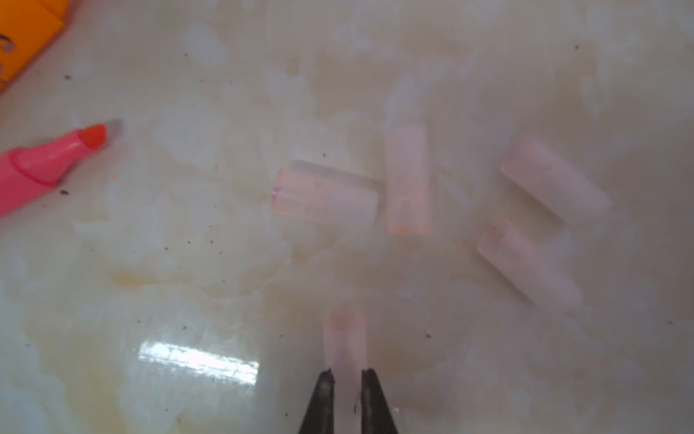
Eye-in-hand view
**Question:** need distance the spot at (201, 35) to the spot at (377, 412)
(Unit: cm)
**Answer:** 13.1 cm.

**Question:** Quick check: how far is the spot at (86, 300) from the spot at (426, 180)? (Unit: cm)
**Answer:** 13.4 cm.

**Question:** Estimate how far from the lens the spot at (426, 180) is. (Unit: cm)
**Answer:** 11.0 cm.

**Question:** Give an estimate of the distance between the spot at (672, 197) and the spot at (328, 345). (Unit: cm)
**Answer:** 15.2 cm.

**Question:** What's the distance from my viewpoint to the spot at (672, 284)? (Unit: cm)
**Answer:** 11.5 cm.

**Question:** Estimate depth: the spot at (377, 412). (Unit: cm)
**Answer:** 7.1 cm.

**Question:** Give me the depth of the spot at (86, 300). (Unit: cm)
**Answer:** 10.1 cm.

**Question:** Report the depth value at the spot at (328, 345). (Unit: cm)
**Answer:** 10.6 cm.

